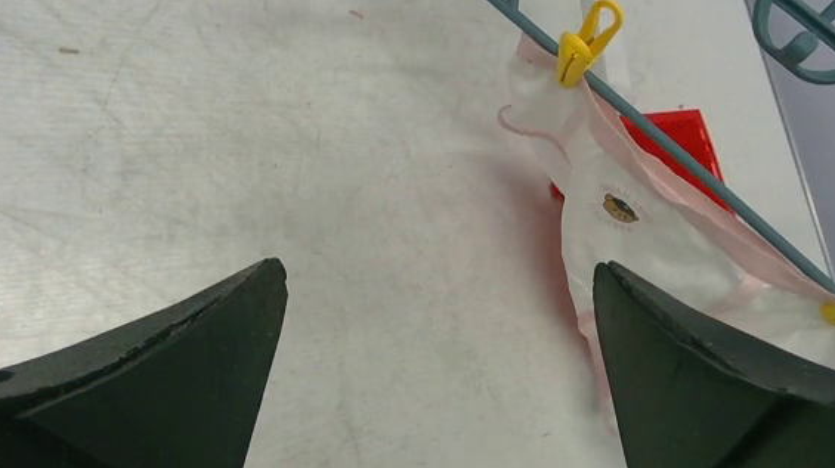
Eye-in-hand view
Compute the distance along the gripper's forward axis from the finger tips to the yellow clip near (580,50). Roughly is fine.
Looks like 16 centimeters.
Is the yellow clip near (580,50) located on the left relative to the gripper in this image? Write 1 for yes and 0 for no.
0
